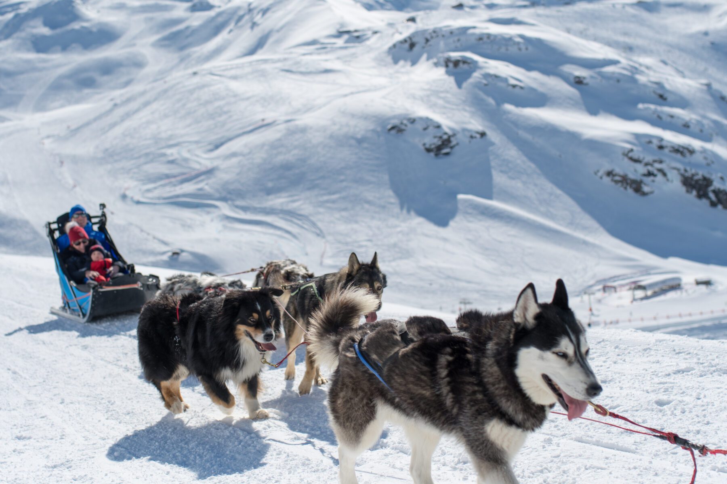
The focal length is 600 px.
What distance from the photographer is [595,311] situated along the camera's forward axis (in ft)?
86.1

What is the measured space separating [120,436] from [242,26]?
3065 inches

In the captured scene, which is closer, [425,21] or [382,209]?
[382,209]

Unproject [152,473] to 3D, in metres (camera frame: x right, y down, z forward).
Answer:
(-1.57, 1.73, 4.46)

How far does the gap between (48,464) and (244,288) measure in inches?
117

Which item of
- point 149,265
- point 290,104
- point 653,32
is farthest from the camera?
point 653,32

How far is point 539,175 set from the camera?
39.1m

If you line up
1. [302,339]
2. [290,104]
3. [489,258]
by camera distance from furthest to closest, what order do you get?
1. [290,104]
2. [489,258]
3. [302,339]

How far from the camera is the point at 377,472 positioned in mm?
4336

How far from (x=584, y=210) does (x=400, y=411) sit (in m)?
36.3

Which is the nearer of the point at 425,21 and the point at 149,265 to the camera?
the point at 149,265

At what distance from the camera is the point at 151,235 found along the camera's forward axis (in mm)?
27547

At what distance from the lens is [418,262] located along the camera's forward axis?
28875 mm

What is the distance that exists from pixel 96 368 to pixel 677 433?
19.6 feet

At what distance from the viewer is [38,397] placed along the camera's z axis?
19.7ft

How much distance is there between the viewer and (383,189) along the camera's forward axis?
117 ft

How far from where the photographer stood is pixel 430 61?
176 ft

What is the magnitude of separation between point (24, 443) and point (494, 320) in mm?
4045

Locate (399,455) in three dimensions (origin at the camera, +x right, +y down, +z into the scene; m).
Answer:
(0.28, 1.64, 4.60)

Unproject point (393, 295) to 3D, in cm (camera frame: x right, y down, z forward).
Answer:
(128, 226, 2552)

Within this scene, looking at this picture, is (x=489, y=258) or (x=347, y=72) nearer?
(x=489, y=258)

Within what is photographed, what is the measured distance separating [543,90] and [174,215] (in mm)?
33160

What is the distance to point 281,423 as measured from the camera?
5363mm
